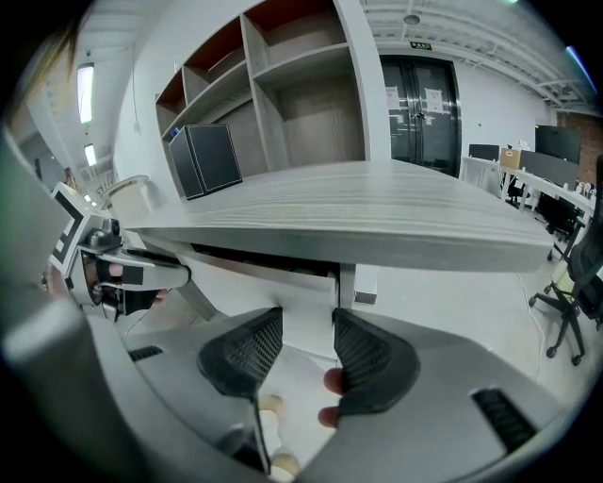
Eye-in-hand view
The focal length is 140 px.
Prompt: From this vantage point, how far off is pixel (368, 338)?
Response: 0.062 meters.

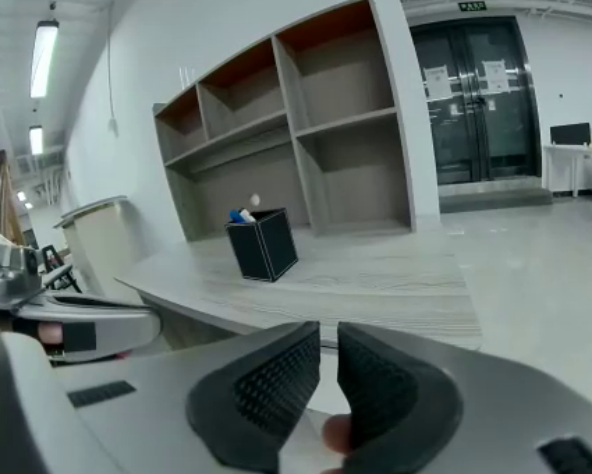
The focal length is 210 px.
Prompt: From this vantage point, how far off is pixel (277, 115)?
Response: 0.477 meters.

